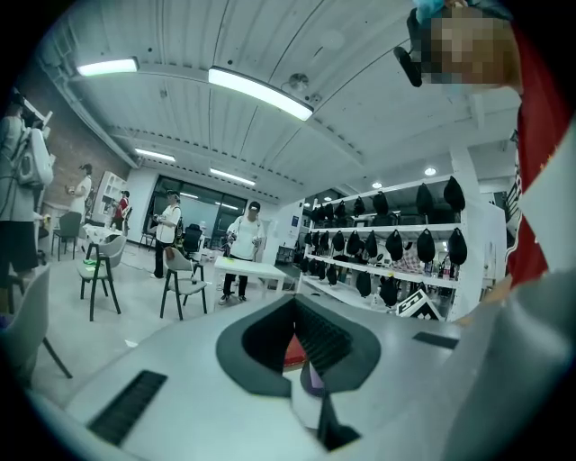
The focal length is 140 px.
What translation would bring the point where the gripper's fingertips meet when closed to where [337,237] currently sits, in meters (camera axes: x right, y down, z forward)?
(0.586, 0.054, 1.538)

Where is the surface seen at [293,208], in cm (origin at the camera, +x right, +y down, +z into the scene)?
(12.9, -79.2, 524.3)

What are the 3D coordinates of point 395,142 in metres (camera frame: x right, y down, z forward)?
(1.634, -1.342, 1.590)

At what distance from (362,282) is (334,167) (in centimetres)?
241.4

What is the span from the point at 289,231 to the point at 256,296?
3065 millimetres

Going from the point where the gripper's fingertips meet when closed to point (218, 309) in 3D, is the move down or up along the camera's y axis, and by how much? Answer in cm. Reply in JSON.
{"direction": "down", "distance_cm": 109.9}

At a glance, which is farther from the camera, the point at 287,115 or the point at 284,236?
the point at 284,236

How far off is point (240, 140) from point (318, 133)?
1.57 m

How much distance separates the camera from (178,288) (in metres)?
1.04

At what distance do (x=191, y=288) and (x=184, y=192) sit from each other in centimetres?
418.9

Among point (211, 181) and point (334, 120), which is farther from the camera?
point (211, 181)

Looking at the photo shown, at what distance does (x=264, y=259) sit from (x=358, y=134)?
174.21 inches

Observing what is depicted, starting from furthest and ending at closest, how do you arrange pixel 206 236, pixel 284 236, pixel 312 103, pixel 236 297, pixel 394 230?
pixel 284 236
pixel 206 236
pixel 236 297
pixel 312 103
pixel 394 230

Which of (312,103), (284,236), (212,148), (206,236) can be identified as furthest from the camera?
(284,236)

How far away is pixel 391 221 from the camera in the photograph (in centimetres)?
130.5

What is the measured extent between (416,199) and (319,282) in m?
1.64

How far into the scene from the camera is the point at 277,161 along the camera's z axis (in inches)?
115.22

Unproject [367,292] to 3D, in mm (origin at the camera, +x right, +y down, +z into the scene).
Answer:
(755, 623, 1157)

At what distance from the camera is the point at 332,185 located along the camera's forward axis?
119.47 inches

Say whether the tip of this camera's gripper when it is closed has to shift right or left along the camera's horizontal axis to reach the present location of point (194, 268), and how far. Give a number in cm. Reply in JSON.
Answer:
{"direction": "left", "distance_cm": 124.3}

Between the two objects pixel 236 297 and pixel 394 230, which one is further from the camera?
pixel 236 297

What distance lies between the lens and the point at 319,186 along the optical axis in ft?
11.11

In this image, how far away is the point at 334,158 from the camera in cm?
242.0

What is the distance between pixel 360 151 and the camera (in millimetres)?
2050

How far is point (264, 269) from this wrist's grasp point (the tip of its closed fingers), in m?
1.63

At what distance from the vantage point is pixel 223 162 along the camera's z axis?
2888mm

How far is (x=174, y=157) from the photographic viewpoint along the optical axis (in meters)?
2.52
